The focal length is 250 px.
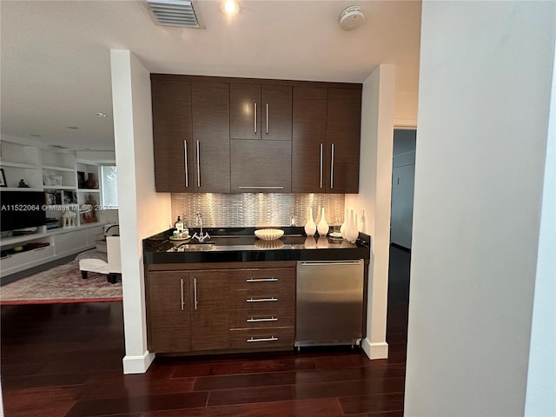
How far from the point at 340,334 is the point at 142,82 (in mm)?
2749

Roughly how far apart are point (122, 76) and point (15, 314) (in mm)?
3142

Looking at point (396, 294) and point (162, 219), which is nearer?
point (162, 219)

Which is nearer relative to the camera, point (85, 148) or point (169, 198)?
point (169, 198)

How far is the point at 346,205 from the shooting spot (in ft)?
9.00

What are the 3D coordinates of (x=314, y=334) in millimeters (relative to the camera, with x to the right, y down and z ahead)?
(322, 1129, 2189)

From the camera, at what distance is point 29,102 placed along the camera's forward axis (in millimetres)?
2834

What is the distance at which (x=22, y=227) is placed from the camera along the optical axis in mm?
4508

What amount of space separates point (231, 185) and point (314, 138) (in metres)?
0.92

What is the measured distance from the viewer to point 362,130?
236 centimetres

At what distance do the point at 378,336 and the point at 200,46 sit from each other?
2.74 meters

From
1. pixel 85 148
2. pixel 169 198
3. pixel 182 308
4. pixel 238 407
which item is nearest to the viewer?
pixel 238 407

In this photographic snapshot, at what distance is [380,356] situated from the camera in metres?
2.15

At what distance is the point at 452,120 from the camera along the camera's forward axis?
85cm

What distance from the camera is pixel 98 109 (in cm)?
307

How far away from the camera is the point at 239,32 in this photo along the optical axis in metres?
1.59

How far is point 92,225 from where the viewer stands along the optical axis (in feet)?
20.1

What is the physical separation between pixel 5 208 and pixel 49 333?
10.4 feet

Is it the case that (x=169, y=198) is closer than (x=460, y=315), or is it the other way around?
(x=460, y=315)

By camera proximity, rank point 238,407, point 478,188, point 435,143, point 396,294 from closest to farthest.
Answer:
point 478,188
point 435,143
point 238,407
point 396,294

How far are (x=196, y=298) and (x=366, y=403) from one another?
1464 mm

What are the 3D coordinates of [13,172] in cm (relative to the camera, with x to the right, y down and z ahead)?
(-489, -67, 453)

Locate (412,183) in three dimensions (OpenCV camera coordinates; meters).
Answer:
(3.12, -0.58, 5.69)
